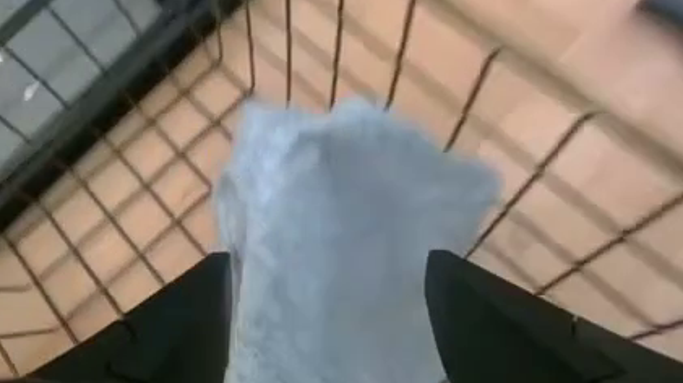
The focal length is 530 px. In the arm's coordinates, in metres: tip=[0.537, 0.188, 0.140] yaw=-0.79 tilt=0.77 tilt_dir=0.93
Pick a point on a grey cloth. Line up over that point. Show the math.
Grey cloth: at (331, 253)
Going straight down, the gripper lands at: (337, 315)
Offset right in the picture ~ 0.000 m
Offset up in the picture ~ 0.017 m
Picture right, in the arm's axes = (cos(yaw), sin(yaw)) = (cos(-0.79), sin(-0.79)) = (0.704, -0.710)
Picture up, in the arm's axes = (-sin(yaw), cos(yaw)) = (0.710, 0.704)
Move = offset right * picture right + offset up * picture up = 0.000 * (0.704, -0.710) + 0.017 * (0.710, 0.704) = (0.012, 0.012) m
Goal = tip + move = (0.537, 0.188) + (0.012, 0.012) = (0.549, 0.200) m
Distance to move = sqrt(0.012**2 + 0.012**2) = 0.017 m
Lined up before moving (within 0.02 m)? 0.017 < 0.02, so yes
